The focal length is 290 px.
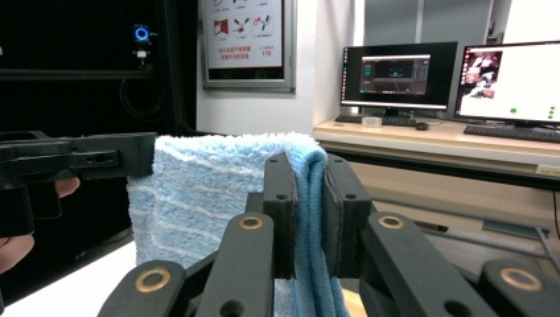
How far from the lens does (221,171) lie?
5.66 inches

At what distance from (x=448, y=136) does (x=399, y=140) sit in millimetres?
225

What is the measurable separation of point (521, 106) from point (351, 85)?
84.6 centimetres

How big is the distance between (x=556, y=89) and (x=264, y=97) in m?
1.333

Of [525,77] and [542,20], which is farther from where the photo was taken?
[542,20]

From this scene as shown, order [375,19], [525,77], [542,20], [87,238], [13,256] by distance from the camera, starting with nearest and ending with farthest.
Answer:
[13,256]
[525,77]
[87,238]
[375,19]
[542,20]

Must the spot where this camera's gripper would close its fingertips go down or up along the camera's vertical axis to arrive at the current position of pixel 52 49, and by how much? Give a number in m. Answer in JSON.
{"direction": "up", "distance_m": 0.467}

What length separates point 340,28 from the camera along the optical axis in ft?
5.540

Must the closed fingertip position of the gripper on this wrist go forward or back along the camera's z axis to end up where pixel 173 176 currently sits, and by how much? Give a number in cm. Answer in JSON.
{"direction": "forward", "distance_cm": 4.9}

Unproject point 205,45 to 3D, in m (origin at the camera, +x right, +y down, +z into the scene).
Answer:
(-0.436, -0.676, 1.699)

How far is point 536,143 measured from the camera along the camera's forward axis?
1.162m

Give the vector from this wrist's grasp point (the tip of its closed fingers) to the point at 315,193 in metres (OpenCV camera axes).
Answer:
(0.003, 0.003, -0.016)

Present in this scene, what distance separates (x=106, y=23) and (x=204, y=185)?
1581 mm

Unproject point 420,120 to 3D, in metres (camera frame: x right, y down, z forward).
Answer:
(0.804, -0.218, 1.618)

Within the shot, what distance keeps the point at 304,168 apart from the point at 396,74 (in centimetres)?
175.4

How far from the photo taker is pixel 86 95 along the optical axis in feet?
4.347

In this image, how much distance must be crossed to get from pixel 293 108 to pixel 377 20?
87.9 cm

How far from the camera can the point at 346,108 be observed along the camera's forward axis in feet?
6.202

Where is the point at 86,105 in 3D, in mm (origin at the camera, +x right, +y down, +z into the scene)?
(-900, -254, 1331)

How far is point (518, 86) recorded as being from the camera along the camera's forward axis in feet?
4.323

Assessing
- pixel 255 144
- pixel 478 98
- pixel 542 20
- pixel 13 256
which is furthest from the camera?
pixel 542 20

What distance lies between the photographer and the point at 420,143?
4.121 ft

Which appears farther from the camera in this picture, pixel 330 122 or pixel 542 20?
pixel 542 20

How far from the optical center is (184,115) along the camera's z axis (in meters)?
1.618

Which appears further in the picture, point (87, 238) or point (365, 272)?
point (87, 238)

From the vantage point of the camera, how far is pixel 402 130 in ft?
4.753

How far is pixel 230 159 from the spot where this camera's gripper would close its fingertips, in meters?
0.045
